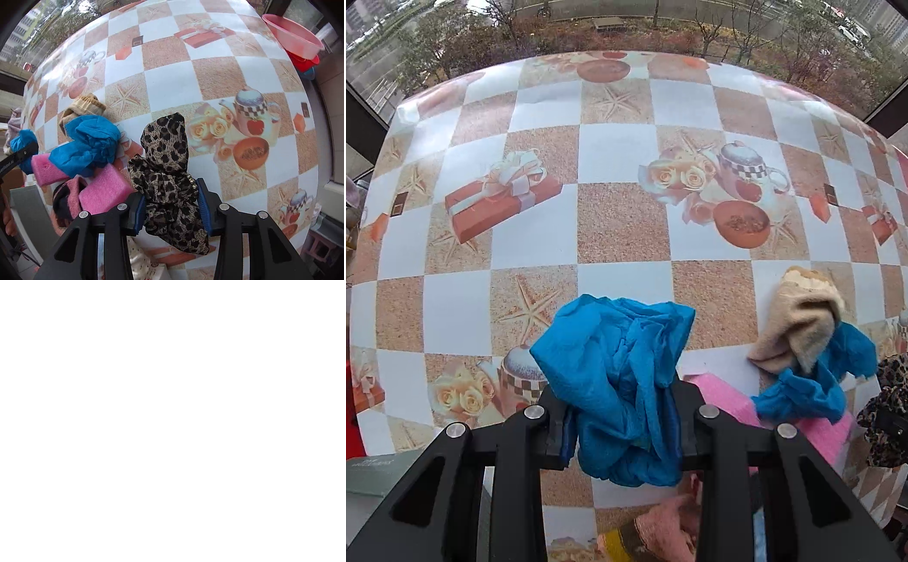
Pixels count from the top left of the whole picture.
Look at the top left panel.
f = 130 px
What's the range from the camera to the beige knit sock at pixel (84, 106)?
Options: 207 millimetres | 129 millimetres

129 millimetres

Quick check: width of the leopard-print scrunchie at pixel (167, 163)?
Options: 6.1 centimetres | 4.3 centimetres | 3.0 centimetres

4.3 centimetres

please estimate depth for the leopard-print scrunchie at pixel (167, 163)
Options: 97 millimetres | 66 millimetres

97 millimetres

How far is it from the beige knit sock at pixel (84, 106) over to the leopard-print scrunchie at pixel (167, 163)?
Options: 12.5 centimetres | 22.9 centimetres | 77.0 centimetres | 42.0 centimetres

12.5 centimetres

